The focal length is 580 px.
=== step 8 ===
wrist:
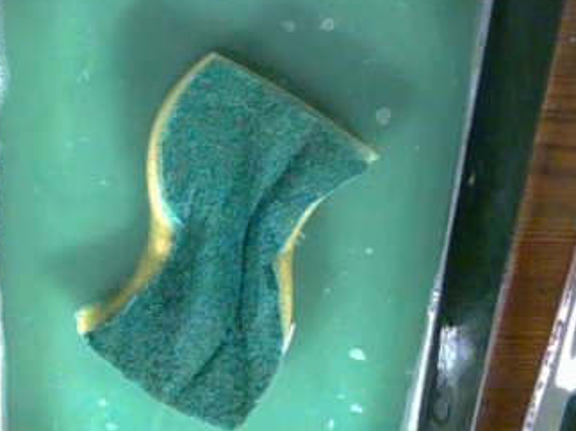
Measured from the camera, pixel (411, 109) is 21.6 cm away.
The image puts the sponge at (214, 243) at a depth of 20.3 cm.
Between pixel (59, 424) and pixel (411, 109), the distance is 18.8 cm.
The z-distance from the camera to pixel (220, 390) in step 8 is 21.3 cm.
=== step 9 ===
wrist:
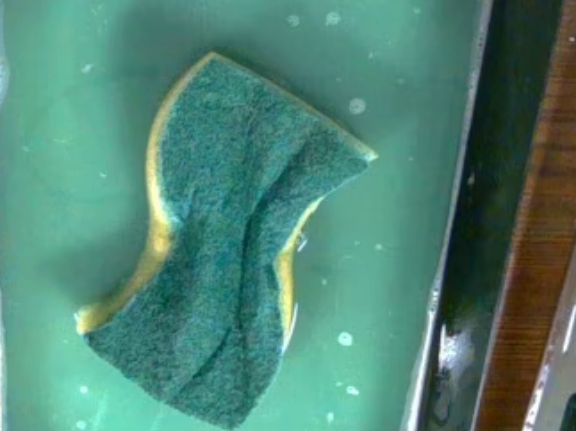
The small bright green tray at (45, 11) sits 19.8 cm from the camera.
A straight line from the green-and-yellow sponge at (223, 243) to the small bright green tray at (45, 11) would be 10.1 cm long.
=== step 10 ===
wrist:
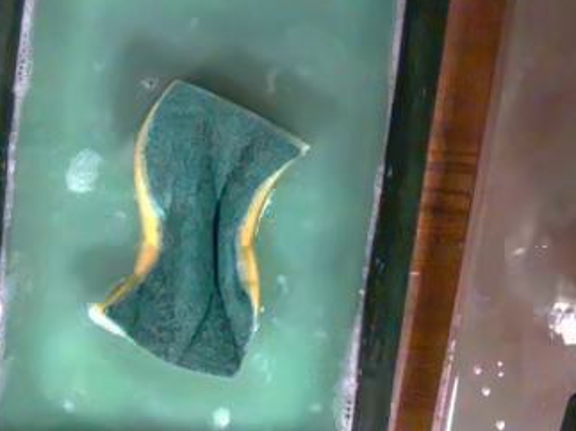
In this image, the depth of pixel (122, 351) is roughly 27.1 cm.
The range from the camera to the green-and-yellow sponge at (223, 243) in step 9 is 20.3 cm.
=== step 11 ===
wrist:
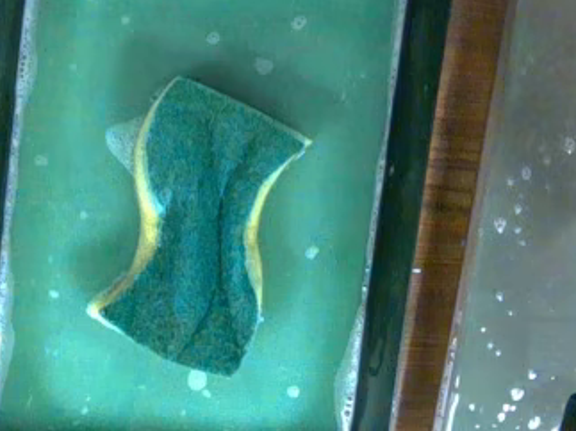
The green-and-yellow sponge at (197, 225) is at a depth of 25.6 cm.
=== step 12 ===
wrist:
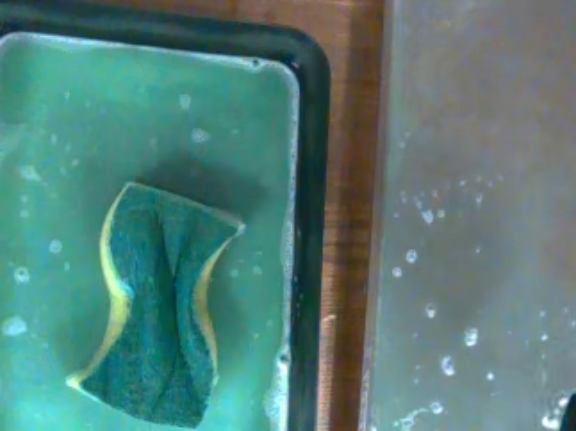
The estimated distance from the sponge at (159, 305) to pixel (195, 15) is 17.4 cm.
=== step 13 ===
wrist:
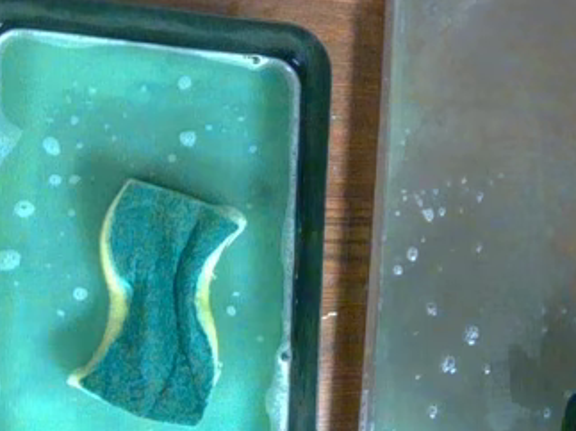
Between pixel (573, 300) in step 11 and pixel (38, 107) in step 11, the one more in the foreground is pixel (38, 107) in step 11.
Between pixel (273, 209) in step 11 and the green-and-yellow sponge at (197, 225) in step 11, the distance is 4.1 cm.
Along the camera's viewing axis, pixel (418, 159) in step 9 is 22.0 cm out.
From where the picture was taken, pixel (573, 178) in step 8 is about 23.2 cm away.
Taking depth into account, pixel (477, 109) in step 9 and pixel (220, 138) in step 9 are 9.6 cm apart.
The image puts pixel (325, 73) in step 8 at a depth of 21.1 cm.
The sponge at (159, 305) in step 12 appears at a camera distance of 30.3 cm.
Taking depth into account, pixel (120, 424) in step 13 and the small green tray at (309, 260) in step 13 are 13.7 cm apart.
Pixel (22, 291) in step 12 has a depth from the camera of 30.5 cm.
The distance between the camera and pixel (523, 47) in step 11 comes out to 30.6 cm.
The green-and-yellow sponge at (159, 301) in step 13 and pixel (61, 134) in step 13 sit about 10.7 cm from each other.
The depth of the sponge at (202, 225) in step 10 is 25.6 cm.
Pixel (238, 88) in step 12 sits 33.8 cm from the camera.
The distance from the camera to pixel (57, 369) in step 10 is 26.7 cm.
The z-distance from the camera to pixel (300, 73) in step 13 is 33.8 cm.
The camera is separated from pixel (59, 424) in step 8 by 23.4 cm.
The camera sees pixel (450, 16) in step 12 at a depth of 39.2 cm.
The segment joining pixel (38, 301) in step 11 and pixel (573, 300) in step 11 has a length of 27.4 cm.
